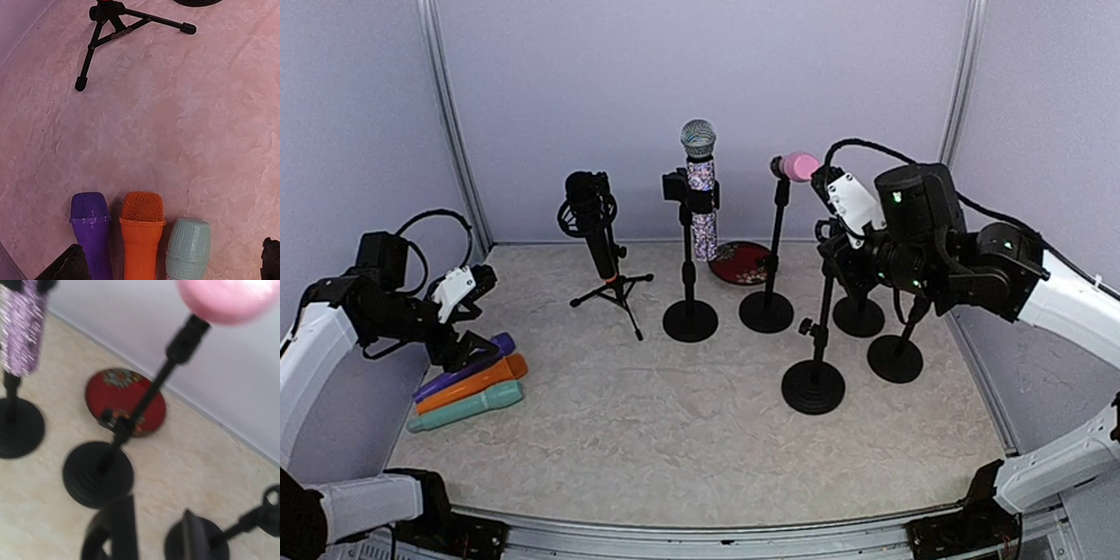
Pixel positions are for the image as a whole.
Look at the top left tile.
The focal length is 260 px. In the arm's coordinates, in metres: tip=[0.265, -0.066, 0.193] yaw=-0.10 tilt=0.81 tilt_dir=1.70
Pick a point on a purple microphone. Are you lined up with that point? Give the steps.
Purple microphone: pixel (91, 238)
Where the gripper would land if lowered vertically: (214, 229)
Error right in the picture ≈ -0.129 m
Error up in the picture ≈ -0.011 m
Picture right, in the arm's axes = (cos(yaw), sin(yaw)) = (cos(-0.10), sin(-0.10)) = (0.995, -0.100)
Picture up, in the arm's axes = (-sin(yaw), cos(yaw)) = (0.100, 0.995)
Move = error right · picture right + error up · picture up = -0.129 · (0.995, -0.100) + (-0.011) · (0.100, 0.995) = (-0.129, 0.002) m
New position = tip + move = (0.265, -0.066) + (-0.129, 0.002) = (0.136, -0.064) m
Distance to move = √((-0.129)² + 0.002²) = 0.129 m
Lined up (within 0.02 m)? 0.129 ≥ 0.02, so no
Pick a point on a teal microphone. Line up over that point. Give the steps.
Teal microphone: pixel (185, 253)
Where the gripper would land if lowered vertically: (214, 229)
Error right in the picture ≈ -0.025 m
Error up in the picture ≈ -0.021 m
Picture right, in the arm's axes = (cos(yaw), sin(yaw)) = (cos(-0.10), sin(-0.10)) = (0.995, -0.100)
Picture up, in the arm's axes = (-sin(yaw), cos(yaw)) = (0.100, 0.995)
Move = error right · picture right + error up · picture up = -0.025 · (0.995, -0.100) + (-0.021) · (0.100, 0.995) = (-0.027, -0.018) m
New position = tip + move = (0.265, -0.066) + (-0.027, -0.018) = (0.238, -0.084) m
Distance to move = √((-0.027)² + (-0.018)²) = 0.032 m
Lined up to begin with (within 0.02 m)? 0.032 ≥ 0.02, so no
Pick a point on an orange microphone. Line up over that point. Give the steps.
Orange microphone: pixel (140, 238)
Where the gripper would land if lowered vertically: (214, 229)
Error right in the picture ≈ -0.070 m
Error up in the picture ≈ -0.007 m
Picture right, in the arm's axes = (cos(yaw), sin(yaw)) = (cos(-0.10), sin(-0.10)) = (0.995, -0.100)
Picture up, in the arm's axes = (-sin(yaw), cos(yaw)) = (0.100, 0.995)
Move = error right · picture right + error up · picture up = -0.070 · (0.995, -0.100) + (-0.007) · (0.100, 0.995) = (-0.070, 0.000) m
New position = tip + move = (0.265, -0.066) + (-0.070, 0.000) = (0.195, -0.066) m
Distance to move = √((-0.070)² + 0.000²) = 0.070 m
Lined up to begin with (within 0.02 m)? 0.070 ≥ 0.02, so no
